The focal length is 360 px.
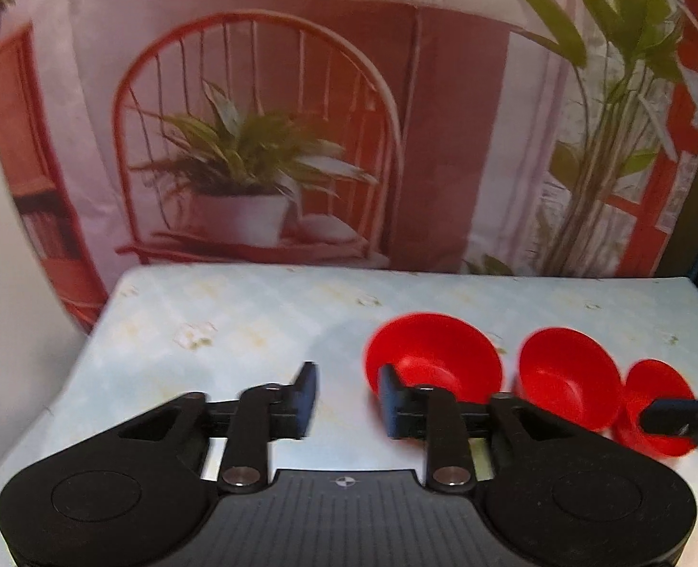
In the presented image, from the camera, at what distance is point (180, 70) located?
33.7cm

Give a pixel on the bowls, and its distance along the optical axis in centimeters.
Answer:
(435, 355), 30.8 centimeters

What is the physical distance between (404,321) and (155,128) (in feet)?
1.277

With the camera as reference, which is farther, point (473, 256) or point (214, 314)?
point (473, 256)

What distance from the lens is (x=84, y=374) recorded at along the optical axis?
0.285 metres

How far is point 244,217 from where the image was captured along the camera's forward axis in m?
0.469

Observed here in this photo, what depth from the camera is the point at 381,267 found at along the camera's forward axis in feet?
1.689

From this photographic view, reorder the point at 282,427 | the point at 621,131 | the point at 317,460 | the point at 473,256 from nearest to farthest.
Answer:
the point at 282,427
the point at 317,460
the point at 621,131
the point at 473,256

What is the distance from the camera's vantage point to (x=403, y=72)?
0.337 m

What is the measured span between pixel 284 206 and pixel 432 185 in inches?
7.64

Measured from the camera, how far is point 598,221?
41.6cm

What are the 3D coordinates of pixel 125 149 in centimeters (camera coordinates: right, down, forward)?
(-30.9, -18.6, 39.9)

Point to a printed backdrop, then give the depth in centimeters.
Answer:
(306, 131), 39.1 centimeters

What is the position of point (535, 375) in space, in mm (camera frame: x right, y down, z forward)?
(174, 86, 292)

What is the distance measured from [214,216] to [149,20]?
0.949 ft

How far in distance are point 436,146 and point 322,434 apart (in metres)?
0.333

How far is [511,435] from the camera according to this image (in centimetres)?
6.9

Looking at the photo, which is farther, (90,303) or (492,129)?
(90,303)

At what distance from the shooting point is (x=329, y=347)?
333 millimetres
